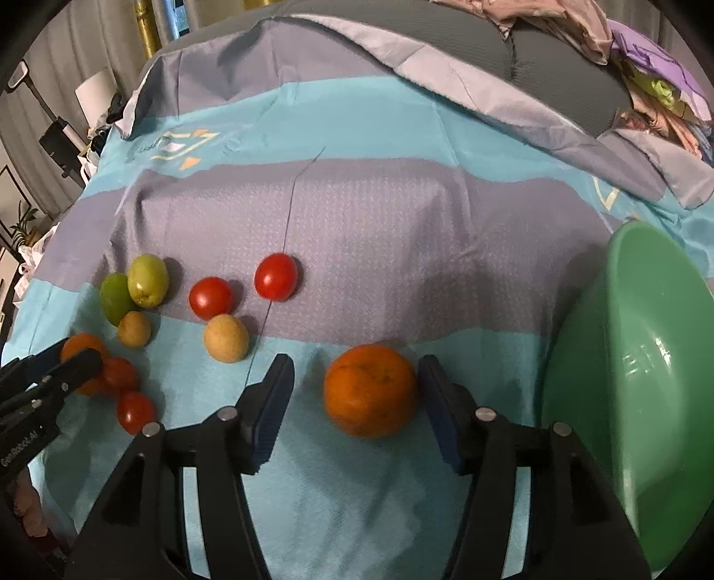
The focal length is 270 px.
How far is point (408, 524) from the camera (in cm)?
9.1
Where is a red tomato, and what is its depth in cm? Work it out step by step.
Location: (276, 275)
Opposite edges: (274, 300), (278, 253)
Size in pixels = √((278 − 274)² + (300 − 253)²) = 47 px
Actual size ≈ 2.8 cm
Distance from the camera = focal length × actual size / size in pixels = 270 × 2.8 / 47 = 16.1 cm
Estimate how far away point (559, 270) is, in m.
0.15
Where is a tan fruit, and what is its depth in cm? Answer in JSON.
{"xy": [226, 339], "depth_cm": 13.4}
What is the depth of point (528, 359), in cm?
11.3
